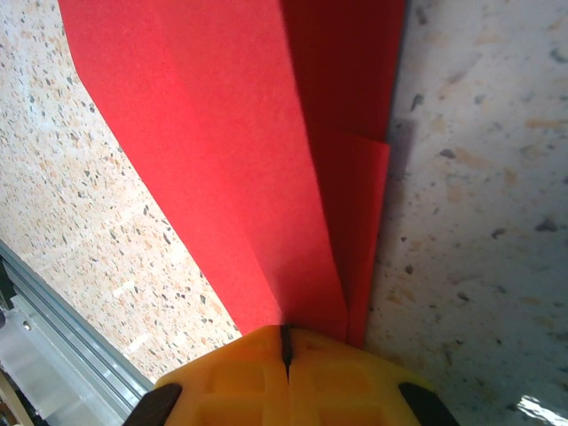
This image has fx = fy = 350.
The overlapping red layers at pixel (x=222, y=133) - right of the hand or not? No
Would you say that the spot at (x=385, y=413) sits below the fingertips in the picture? Yes
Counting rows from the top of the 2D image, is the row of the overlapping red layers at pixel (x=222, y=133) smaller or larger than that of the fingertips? Smaller
